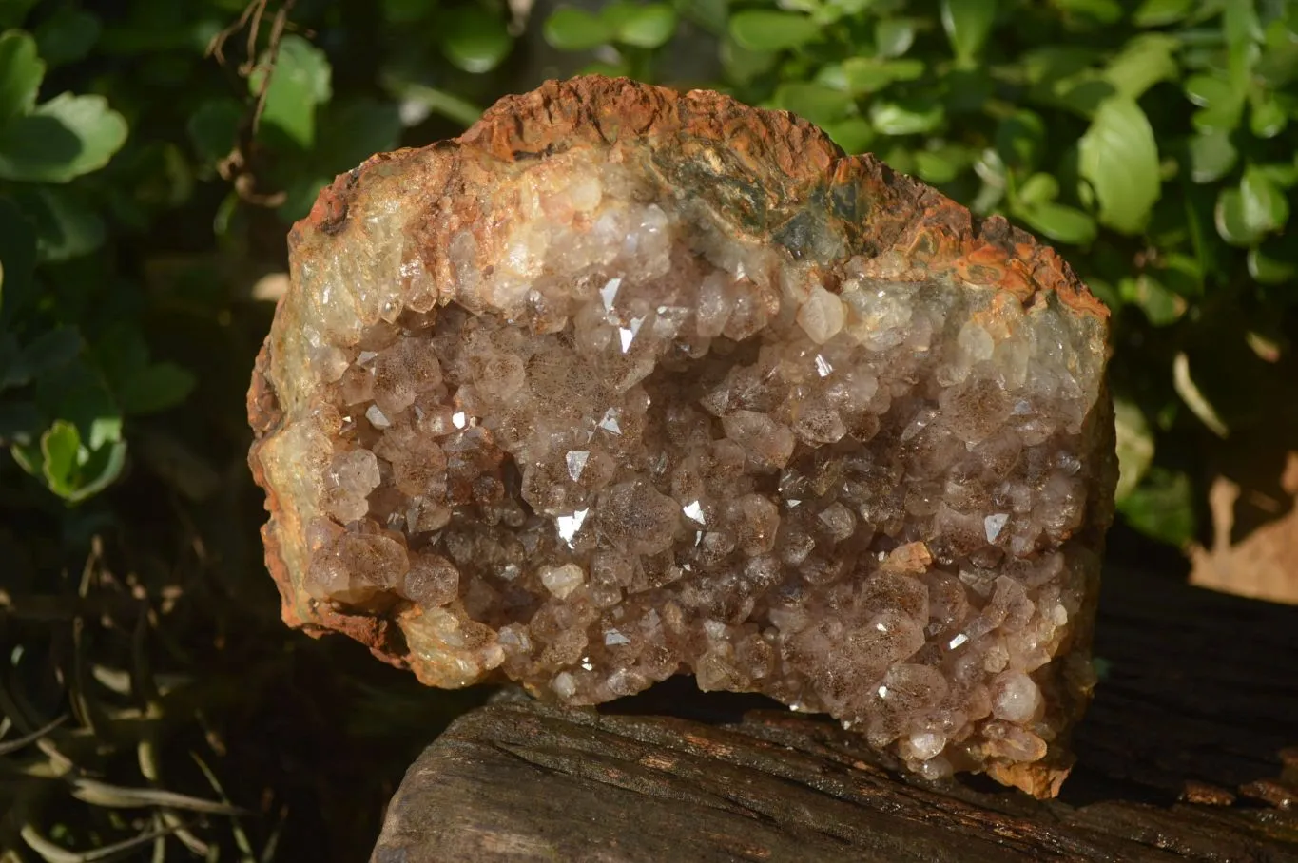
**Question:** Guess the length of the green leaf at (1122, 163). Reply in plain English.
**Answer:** I'd guess 0.03 meters.

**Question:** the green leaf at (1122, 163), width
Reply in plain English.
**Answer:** Roughly 0.02 meters.

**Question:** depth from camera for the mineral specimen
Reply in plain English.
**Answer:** Depth: 0.36 meters.

